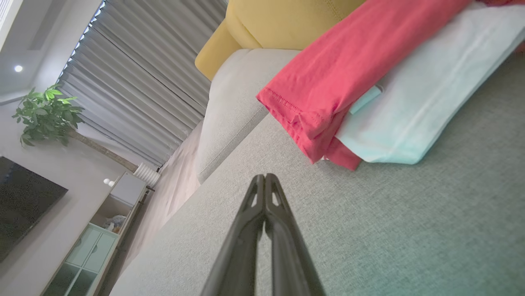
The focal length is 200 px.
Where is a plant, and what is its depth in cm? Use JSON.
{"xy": [45, 113], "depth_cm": 232.5}
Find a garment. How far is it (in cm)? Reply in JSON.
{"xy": [348, 78], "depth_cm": 15.0}
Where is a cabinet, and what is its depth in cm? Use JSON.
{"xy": [103, 234], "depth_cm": 199.3}
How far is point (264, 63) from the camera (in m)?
0.770
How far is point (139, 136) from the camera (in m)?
3.563
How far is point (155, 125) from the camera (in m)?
3.532
